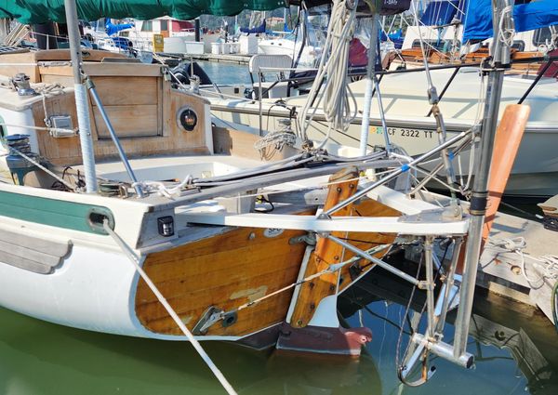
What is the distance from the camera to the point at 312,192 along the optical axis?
4391mm

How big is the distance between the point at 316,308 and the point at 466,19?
7046 mm

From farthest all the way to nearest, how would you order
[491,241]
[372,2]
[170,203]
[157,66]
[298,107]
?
[298,107] → [491,241] → [157,66] → [372,2] → [170,203]

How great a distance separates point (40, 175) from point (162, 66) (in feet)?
5.64

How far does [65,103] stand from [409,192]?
130 inches

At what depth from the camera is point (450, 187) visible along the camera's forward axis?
140 inches

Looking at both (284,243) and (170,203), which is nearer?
(170,203)

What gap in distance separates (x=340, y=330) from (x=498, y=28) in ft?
9.73

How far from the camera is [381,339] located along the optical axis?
5.40 metres

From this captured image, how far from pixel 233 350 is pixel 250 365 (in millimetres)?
249

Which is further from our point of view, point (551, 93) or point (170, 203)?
point (551, 93)

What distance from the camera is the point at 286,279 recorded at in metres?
4.42

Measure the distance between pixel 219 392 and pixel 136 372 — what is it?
0.79 m

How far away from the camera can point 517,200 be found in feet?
31.5

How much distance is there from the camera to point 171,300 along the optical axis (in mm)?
3777

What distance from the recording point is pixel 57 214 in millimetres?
3607

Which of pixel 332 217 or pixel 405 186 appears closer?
pixel 332 217

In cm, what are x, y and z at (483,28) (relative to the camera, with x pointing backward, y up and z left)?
(-927, 305, -368)

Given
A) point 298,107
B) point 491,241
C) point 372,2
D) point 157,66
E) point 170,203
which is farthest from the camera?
point 298,107

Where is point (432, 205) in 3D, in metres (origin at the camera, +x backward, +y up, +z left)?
(-4.05, -0.07, -1.21)

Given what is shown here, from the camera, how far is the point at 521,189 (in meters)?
9.27

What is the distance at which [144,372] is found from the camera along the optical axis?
15.1ft

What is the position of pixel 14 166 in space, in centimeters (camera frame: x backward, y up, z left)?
(-409, 24, 210)
